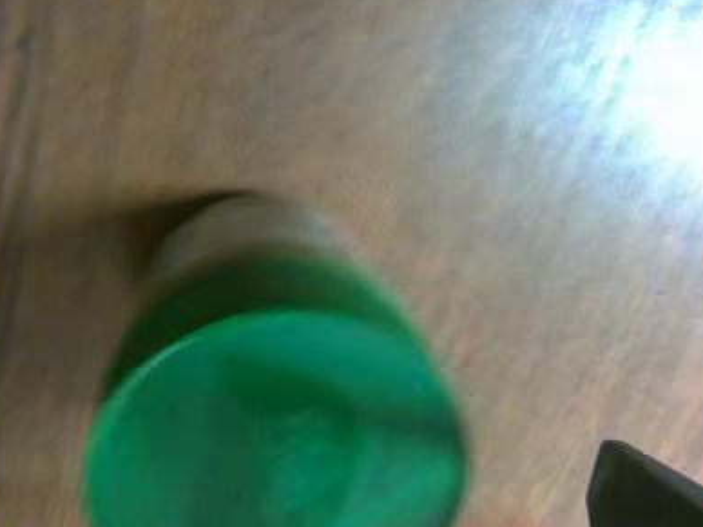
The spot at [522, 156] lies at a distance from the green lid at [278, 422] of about 11.7 centimeters.
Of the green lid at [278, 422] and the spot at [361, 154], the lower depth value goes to the green lid at [278, 422].
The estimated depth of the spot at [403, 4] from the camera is 15.6 centimeters.
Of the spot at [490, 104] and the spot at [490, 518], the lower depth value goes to the spot at [490, 104].
